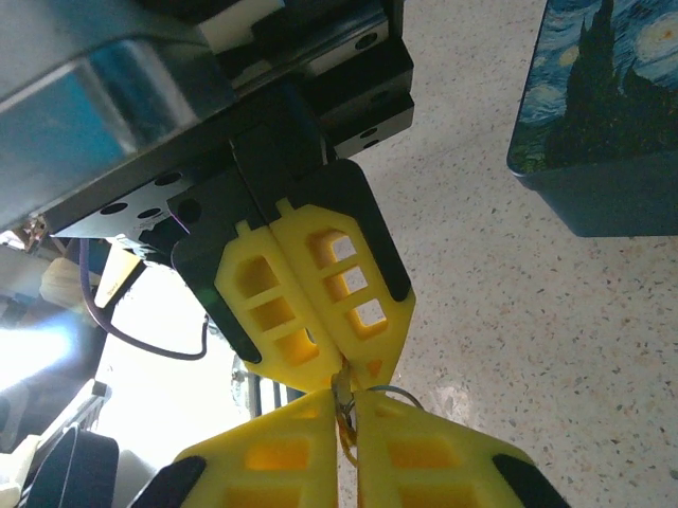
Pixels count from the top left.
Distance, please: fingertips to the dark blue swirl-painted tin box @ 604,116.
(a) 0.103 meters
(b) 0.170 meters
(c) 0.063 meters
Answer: (b)
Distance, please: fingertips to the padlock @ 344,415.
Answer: 0.008 meters
